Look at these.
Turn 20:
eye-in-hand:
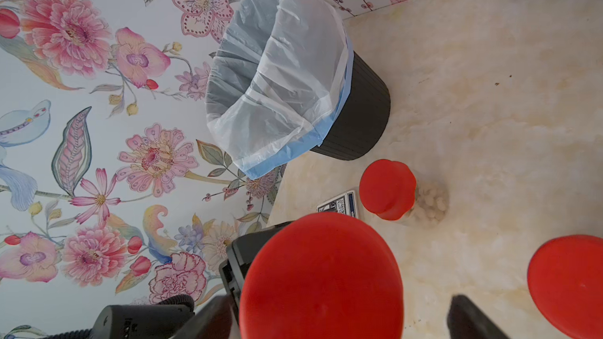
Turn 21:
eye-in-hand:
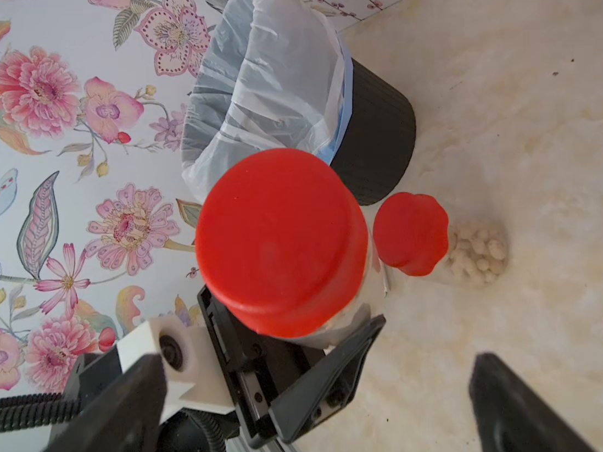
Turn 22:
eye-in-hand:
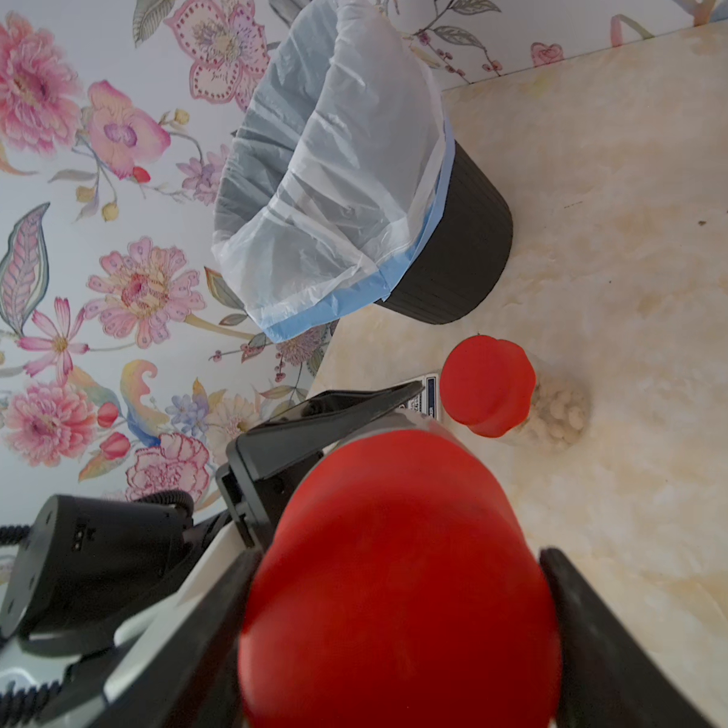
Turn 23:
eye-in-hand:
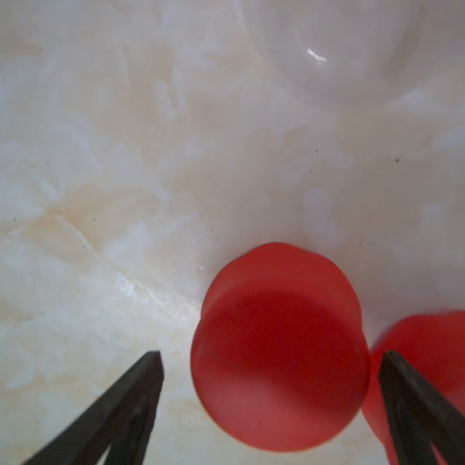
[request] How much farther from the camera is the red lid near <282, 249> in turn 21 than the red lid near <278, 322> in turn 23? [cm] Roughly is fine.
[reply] 5 centimeters.
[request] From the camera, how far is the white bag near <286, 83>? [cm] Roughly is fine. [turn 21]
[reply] Approximately 37 centimeters.
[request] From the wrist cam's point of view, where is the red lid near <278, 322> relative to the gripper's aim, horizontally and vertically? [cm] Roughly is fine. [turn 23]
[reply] Right by 0 centimeters / up by 2 centimeters.
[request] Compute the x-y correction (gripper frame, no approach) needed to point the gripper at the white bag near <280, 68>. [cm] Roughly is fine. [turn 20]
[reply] Left by 7 centimeters / up by 4 centimeters.
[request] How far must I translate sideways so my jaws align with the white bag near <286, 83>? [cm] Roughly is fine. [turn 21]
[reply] Left by 3 centimeters.
